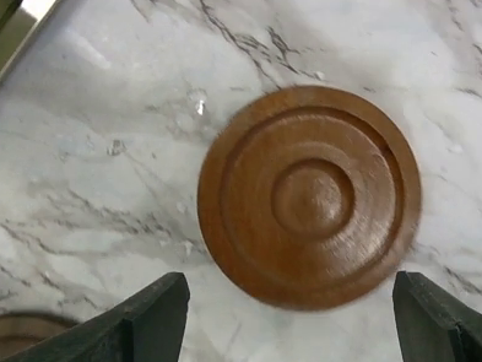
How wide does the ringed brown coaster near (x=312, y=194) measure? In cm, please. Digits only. 10.8
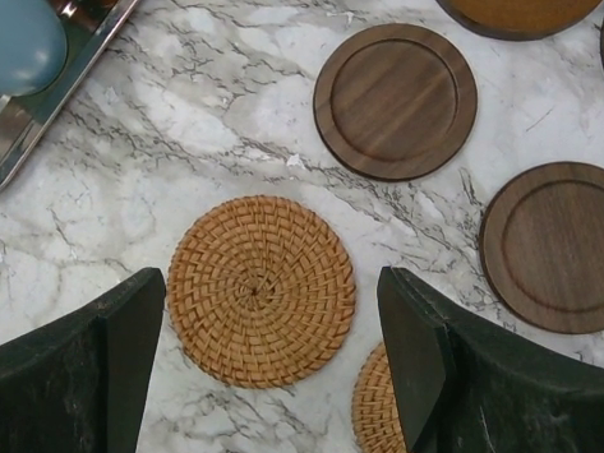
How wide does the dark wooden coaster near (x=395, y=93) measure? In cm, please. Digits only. 8.9
